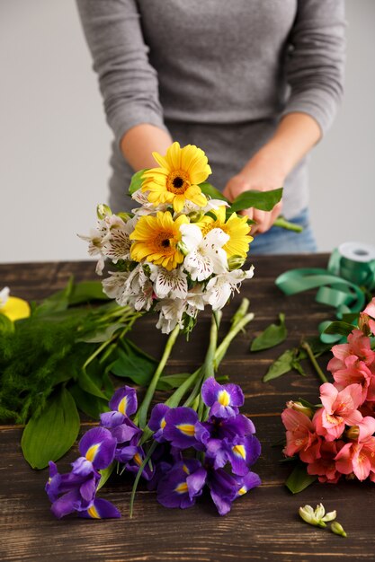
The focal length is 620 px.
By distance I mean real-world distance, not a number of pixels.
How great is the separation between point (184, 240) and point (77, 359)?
31 cm

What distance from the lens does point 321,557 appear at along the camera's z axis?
587mm

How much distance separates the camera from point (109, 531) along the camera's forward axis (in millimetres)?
614

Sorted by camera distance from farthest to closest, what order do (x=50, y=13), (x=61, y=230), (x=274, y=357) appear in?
(x=61, y=230), (x=50, y=13), (x=274, y=357)

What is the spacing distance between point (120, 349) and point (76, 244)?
2.01 meters

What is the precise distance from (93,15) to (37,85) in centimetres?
136

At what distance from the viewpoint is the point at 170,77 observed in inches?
51.8

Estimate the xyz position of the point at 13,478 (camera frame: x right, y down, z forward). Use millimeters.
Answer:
(-193, 221, 690)

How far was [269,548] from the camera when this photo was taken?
1.95ft

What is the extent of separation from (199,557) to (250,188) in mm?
592

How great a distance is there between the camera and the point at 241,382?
0.84m

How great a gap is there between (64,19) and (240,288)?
174cm

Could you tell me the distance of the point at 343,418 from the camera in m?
0.65

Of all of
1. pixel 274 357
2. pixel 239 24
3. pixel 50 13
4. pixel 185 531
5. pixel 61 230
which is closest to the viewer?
pixel 185 531

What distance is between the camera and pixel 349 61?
8.18ft

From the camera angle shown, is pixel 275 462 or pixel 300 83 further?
pixel 300 83

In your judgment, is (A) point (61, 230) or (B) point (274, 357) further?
(A) point (61, 230)

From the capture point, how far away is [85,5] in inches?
46.6

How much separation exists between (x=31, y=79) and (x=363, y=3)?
1.33 m

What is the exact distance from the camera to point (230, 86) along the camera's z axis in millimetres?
1305

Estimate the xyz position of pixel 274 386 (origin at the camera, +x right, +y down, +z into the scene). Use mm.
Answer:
(117, 141, 828)

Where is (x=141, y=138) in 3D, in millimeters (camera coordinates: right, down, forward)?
(-83, -257, 1114)
